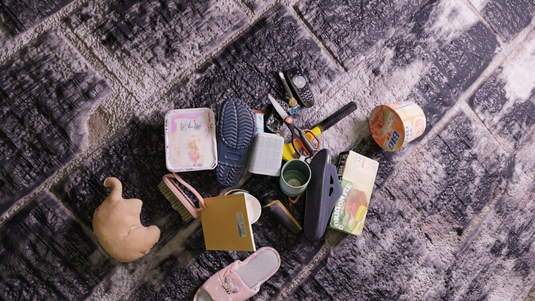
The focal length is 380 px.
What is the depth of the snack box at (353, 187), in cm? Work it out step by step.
Edges: (360, 154), (340, 231)
Physical size ~ 24.1 cm
Apparent size = sqrt((360 - 340)**2 + (231 - 154)**2) = 80 px
Distance from the camera = focal length * physical size / apparent size = 380 * 24.1 / 80 = 114.5 cm
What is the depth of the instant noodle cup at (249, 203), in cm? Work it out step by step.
Edges: (228, 191), (256, 222)
Physical size ~ 11.4 cm
Apparent size = sqrt((256 - 228)**2 + (222 - 191)**2) = 42 px
Distance from the camera = focal length * physical size / apparent size = 380 * 11.4 / 42 = 103.1 cm
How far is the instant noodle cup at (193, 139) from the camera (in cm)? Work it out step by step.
Edges: (190, 108), (190, 171)
Physical size ~ 17.3 cm
Apparent size = 171 - 108 = 63 px
Distance from the camera = focal length * physical size / apparent size = 380 * 17.3 / 63 = 104.3 cm
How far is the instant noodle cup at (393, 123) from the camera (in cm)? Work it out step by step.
Edges: (368, 126), (425, 126)
Physical size ~ 17.8 cm
Apparent size = 425 - 368 = 57 px
Distance from the camera = focal length * physical size / apparent size = 380 * 17.8 / 57 = 118.7 cm
